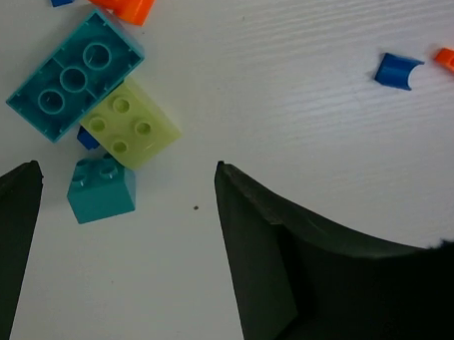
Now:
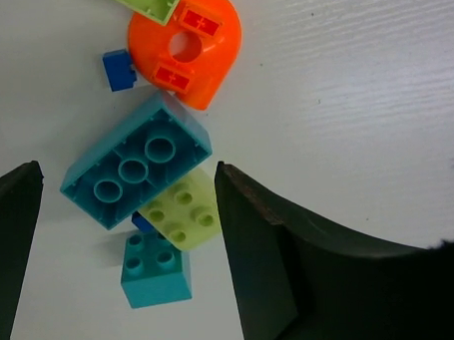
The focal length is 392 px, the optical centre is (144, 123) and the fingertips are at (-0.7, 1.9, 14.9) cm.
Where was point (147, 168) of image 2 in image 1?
[86, 76]
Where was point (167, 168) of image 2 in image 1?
[104, 75]
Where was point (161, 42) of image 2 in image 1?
out of view
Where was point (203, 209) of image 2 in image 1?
[140, 119]
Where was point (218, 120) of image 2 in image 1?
[153, 38]
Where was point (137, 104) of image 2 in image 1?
[77, 21]
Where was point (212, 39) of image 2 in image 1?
out of view
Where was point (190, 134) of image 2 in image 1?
[123, 38]
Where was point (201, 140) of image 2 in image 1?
[134, 46]
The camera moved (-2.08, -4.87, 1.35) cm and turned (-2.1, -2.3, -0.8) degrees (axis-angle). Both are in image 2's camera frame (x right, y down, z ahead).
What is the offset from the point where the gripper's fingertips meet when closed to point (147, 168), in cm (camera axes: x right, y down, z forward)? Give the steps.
Match in image 1: (86, 76)
Lens distortion: small
Corrected for the turn = (86, 76) rotated by (2.1, 2.3, 0.8) degrees = (103, 61)
Shift in y = 61 − 168 = -107 px
Pixels from centre = 61 − 123 = -62 px
Depth = (focal length × move down − pixels from centre × move ahead) / shift = (392 × (-4.87) − (-62) × 1.35) / (-107) = (-1909.04 − (-83.7)) / (-107) = -1825.34 / (-107) = 17.1 cm
Right of the camera = (x − centre x) × depth / focal length = (147 − 144) × 17.1 / 392 = 0.1 cm
Down from the camera = (y − centre y) × depth / focal length = (168 − 123) × 17.1 / 392 = 2.0 cm
From the fingertips = (right, down, depth) − fingertips = (0.1, 2.0, 17.1) − (-0.7, 1.9, 14.9) = (0.8, 0.1, 2.2) cm
Between the fingers? maybe
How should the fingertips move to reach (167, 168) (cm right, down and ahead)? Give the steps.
Match in image 1: (104, 75)
Lens distortion: small
Corrected for the turn = (104, 75) rotated by (2.1, 2.3, 0.8) degrees = (120, 60)
Shift in y = 60 − 168 = -108 px
Pixels from centre = 60 − 123 = -63 px
Depth = (focal length × move down − pixels from centre × move ahead) / shift = (392 × (-4.87) − (-63) × 1.35) / (-108) = (-1909.04 − (-85.05)) / (-108) = -1823.99 / (-108) = 16.9 cm
Right of the camera = (x − centre x) × depth / focal length = (167 − 144) × 16.9 / 392 = 1.0 cm
Down from the camera = (y − centre y) × depth / focal length = (168 − 123) × 16.9 / 392 = 1.9 cm
From the fingertips = (right, down, depth) − fingertips = (1.0, 1.9, 16.9) − (-0.7, 1.9, 14.9) = (1.7, 0.0, 2.0) cm
Between the fingers? maybe
